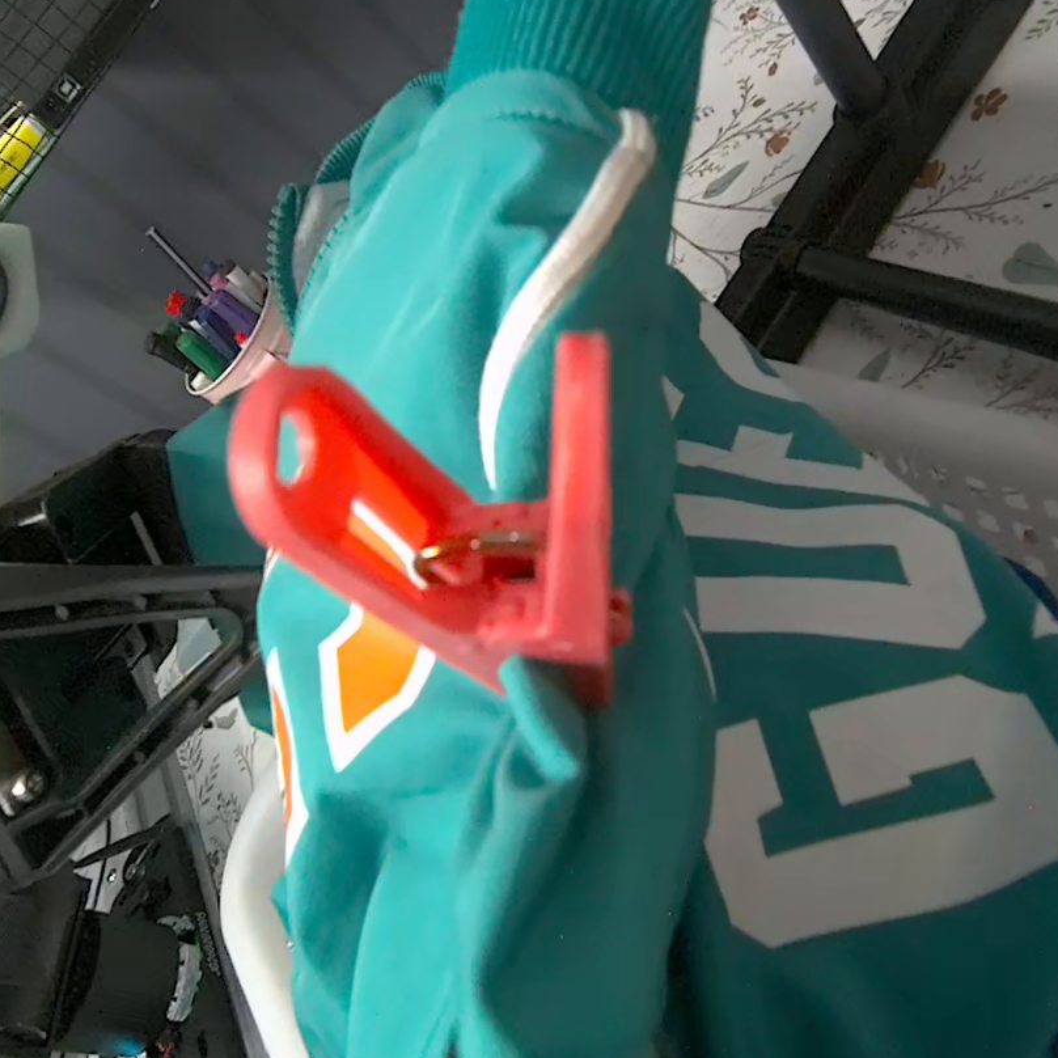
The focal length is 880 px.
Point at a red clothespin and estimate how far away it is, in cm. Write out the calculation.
Pixel: (489, 582)
Edges: (273, 548), (611, 519)
Apparent span = √((611 − 273)² + (548 − 519)²) = 339 px
Actual span ≈ 2.9 cm
Depth = focal length × actual span ÷ apparent span = 880 × 2.9 ÷ 339 = 7.5 cm
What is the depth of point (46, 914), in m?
0.437
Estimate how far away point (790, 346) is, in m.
0.411
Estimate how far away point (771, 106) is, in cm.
51.8
